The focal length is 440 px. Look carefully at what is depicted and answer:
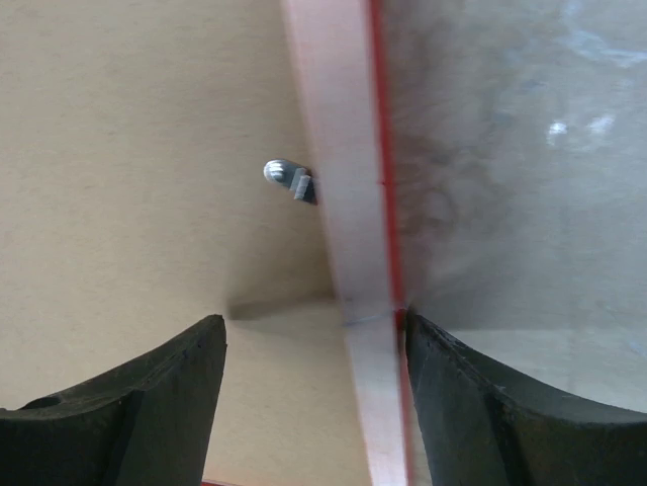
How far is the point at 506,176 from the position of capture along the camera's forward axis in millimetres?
113

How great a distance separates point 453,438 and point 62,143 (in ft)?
0.468

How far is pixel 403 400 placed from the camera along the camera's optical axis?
0.560 ft

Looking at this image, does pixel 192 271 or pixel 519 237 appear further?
pixel 192 271

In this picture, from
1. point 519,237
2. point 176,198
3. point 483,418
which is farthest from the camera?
point 176,198

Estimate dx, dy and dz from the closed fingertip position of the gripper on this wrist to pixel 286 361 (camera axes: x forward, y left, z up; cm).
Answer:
(2.7, 1.1, -1.9)

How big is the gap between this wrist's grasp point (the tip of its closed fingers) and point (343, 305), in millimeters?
12

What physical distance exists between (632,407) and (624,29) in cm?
12.4

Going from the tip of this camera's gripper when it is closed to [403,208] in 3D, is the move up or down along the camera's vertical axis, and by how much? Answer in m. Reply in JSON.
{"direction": "up", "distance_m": 0.038}

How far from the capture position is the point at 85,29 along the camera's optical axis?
0.380ft

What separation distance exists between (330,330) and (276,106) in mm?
81

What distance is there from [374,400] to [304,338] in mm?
40

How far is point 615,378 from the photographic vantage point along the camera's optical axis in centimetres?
14.3

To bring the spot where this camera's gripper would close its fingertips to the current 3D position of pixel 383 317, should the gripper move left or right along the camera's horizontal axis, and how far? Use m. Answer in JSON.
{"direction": "right", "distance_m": 0.024}

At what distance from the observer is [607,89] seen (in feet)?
0.315

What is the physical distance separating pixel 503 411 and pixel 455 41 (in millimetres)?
77

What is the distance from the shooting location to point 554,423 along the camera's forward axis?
0.186 feet

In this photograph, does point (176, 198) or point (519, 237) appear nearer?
point (519, 237)

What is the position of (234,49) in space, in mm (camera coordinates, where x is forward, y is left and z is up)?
(110, 22, 48)

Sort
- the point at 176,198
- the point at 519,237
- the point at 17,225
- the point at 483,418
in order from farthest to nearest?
1. the point at 17,225
2. the point at 176,198
3. the point at 519,237
4. the point at 483,418

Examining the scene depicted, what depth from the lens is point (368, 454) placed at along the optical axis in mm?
196

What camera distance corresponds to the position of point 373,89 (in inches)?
4.24

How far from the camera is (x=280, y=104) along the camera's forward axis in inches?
4.55

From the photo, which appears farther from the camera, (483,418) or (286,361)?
(286,361)

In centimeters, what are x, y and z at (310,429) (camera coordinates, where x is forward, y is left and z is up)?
(19.7, 0.6, -8.4)

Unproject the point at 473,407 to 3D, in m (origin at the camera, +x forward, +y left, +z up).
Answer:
(0.085, -0.029, -0.032)

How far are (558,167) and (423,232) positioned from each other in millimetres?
38
